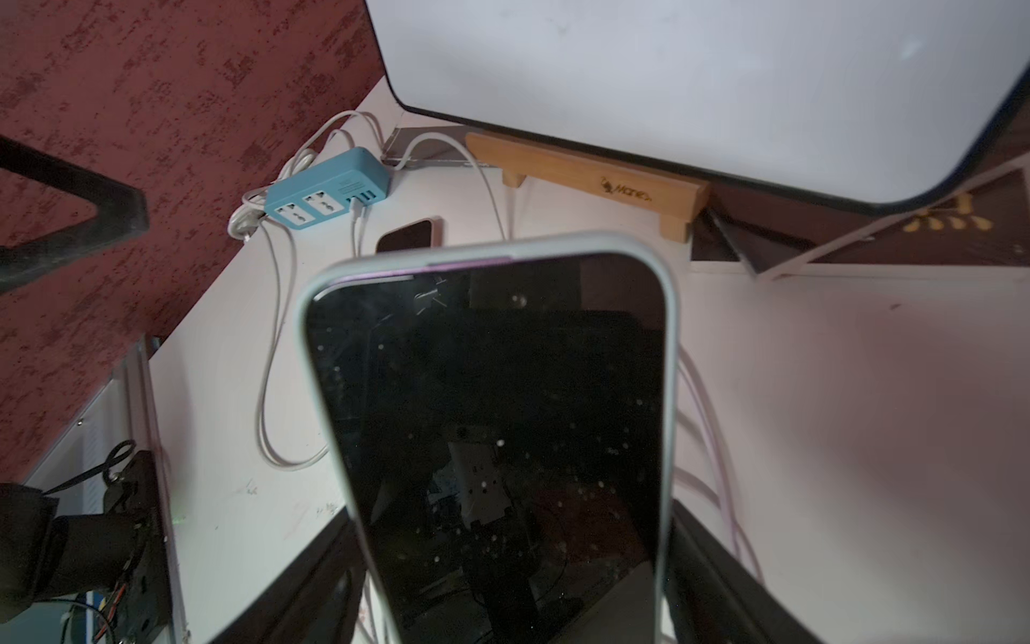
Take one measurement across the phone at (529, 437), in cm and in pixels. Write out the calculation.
Actual size: about 7.9 cm
Edge pixels: (324, 437), (674, 437)
Apparent size = 674 - 324 = 350 px
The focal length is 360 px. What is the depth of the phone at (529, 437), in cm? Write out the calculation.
Depth = focal length * actual size / apparent size = 360 * 7.9 / 350 = 8.1 cm
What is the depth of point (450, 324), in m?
0.074
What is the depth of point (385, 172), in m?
0.420
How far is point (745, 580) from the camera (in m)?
0.068
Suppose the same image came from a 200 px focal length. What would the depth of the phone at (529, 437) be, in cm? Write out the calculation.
Depth = focal length * actual size / apparent size = 200 * 7.9 / 350 = 4.5 cm
